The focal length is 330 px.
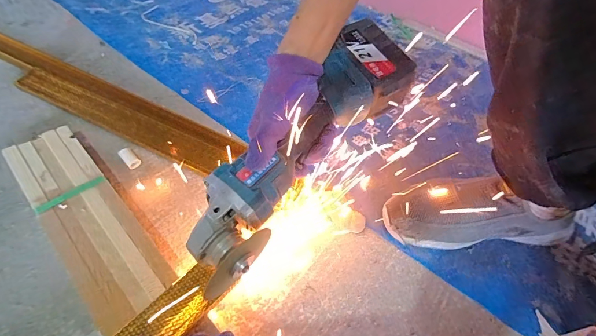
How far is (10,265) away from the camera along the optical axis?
0.395 m

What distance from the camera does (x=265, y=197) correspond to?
331mm

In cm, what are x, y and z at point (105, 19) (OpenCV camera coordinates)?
(-47.5, -36.5, 80.3)

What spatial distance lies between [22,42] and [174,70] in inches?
12.72

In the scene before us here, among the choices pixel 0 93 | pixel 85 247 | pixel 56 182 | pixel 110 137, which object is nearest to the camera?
pixel 85 247

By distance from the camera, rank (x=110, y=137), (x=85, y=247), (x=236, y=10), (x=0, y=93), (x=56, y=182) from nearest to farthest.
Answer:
(x=85, y=247)
(x=56, y=182)
(x=110, y=137)
(x=0, y=93)
(x=236, y=10)

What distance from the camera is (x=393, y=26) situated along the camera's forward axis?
2.934 ft

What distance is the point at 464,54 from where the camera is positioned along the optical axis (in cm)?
80.7

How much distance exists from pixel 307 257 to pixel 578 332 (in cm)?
33.3

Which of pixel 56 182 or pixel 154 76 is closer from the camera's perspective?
pixel 56 182

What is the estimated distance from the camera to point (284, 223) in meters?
0.458

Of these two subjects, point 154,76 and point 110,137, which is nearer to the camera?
point 110,137

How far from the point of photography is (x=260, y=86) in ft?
2.192

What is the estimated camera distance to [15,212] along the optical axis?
443mm

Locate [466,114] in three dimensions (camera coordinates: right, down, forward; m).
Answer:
(0.334, -0.105, 0.645)

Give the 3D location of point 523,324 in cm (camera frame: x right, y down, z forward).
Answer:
(27.3, 19.0, 39.5)

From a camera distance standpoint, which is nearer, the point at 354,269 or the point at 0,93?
the point at 354,269

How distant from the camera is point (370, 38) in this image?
0.417 metres

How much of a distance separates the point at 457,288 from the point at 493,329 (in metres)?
0.056

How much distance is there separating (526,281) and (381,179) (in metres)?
0.233

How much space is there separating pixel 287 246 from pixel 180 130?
0.867ft

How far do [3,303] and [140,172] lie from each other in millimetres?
219

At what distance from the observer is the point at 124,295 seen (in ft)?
1.153
